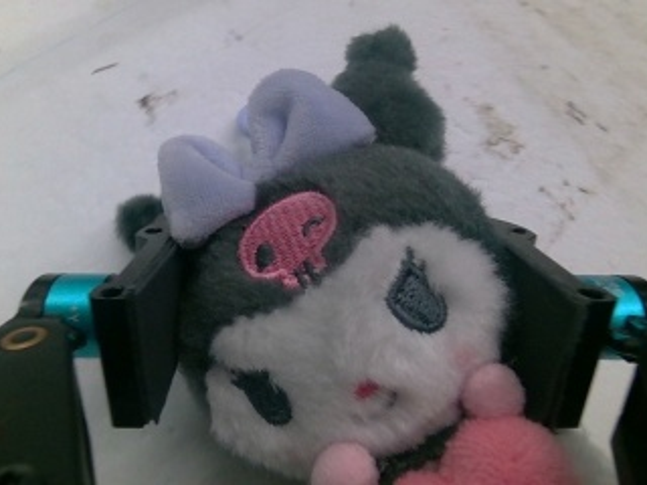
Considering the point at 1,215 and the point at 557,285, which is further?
the point at 1,215

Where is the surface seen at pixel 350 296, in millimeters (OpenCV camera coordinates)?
(5, 9, 78)

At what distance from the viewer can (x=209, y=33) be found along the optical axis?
0.504ft

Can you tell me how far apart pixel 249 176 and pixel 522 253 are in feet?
0.184

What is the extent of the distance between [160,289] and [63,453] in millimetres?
37

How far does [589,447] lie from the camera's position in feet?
0.336

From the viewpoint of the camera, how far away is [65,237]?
0.400ft

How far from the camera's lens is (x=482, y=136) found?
150mm

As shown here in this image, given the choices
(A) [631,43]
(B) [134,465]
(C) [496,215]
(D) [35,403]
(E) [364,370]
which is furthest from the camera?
(A) [631,43]

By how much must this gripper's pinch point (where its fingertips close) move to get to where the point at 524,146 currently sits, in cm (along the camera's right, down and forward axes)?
(6.5, -3.9, 3.6)

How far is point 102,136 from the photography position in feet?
0.442

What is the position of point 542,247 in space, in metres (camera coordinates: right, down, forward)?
(0.066, 0.002, 0.138)

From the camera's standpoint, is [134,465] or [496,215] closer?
[134,465]

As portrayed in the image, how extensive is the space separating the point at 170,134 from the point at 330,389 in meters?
0.099

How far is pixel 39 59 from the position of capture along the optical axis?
14.2 centimetres

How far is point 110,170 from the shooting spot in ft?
0.429

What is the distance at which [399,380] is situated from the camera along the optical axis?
0.076 metres

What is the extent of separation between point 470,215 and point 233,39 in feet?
0.372

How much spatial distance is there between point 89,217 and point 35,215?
0.63 inches

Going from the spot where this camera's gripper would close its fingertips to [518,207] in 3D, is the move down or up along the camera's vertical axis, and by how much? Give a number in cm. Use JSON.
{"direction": "up", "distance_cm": 1.9}

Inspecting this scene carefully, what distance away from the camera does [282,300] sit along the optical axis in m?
0.080

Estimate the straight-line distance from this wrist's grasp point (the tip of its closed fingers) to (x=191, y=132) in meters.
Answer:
0.066

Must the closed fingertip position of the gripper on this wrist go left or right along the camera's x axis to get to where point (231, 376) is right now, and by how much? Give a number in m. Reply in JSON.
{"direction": "left", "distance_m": 0.018}

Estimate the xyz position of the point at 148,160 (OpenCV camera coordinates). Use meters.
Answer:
(-0.055, -0.026, 0.133)

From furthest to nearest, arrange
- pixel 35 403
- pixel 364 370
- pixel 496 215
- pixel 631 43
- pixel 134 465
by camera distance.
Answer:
1. pixel 631 43
2. pixel 496 215
3. pixel 134 465
4. pixel 364 370
5. pixel 35 403

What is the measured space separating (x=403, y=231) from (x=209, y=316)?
0.130 ft

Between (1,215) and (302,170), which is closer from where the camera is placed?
(302,170)
